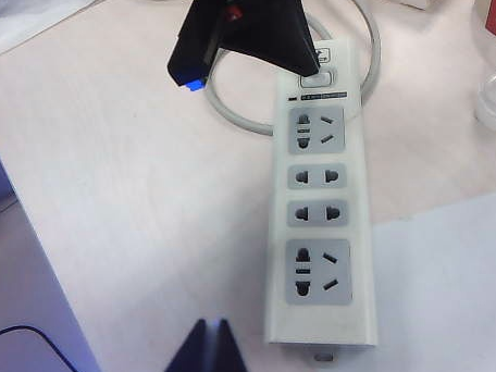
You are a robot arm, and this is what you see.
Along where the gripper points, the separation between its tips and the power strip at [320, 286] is 11.6 centimetres.
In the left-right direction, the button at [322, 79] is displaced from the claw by 4.7 centimetres to the right.
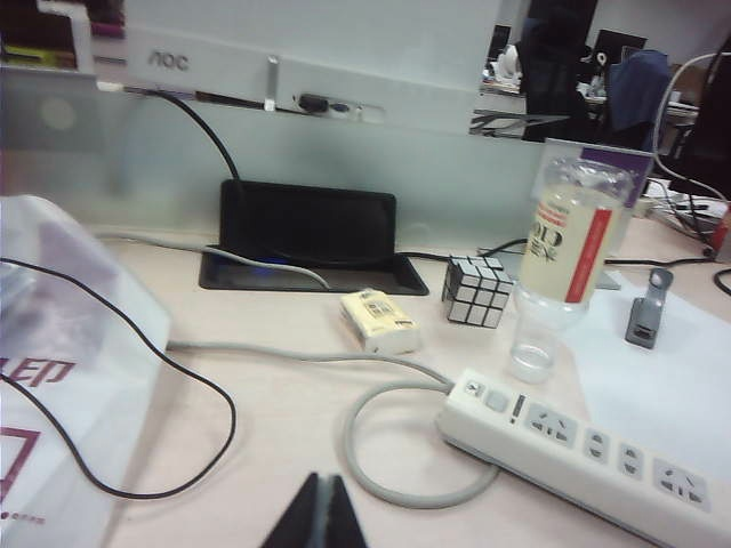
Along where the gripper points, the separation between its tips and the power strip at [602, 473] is 17.3 centimetres.
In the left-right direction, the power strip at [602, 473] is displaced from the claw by 15.7 centimetres to the right.
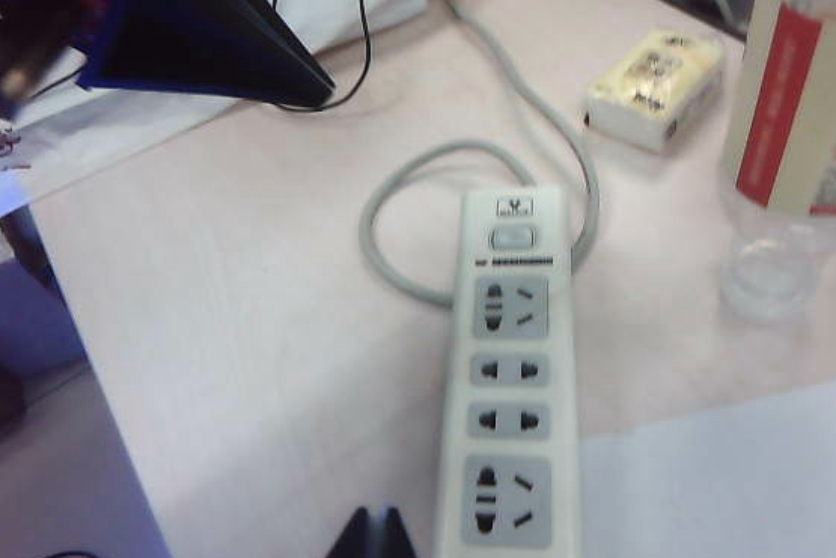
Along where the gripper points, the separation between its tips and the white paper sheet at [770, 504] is 12.9 centimetres.
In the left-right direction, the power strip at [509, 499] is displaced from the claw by 3.4 centimetres to the right.
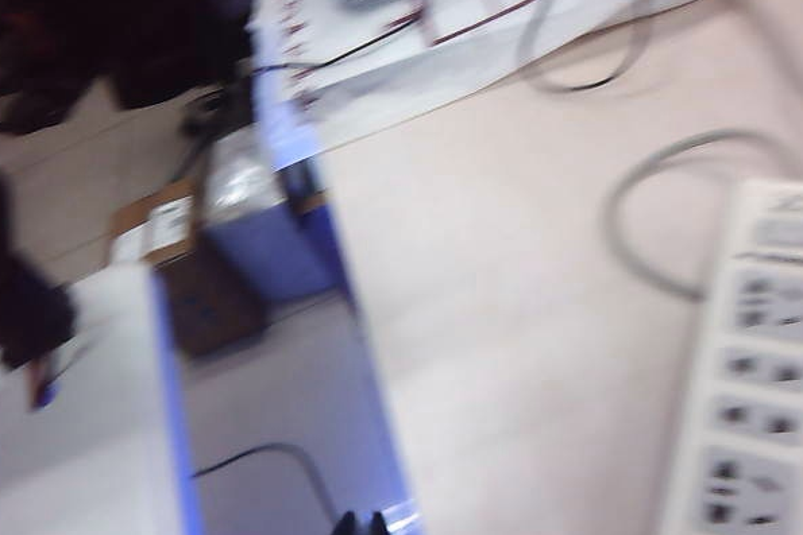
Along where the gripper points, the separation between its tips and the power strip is 9.1 centimetres.
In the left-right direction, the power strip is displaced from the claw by 13.2 centimetres to the right.
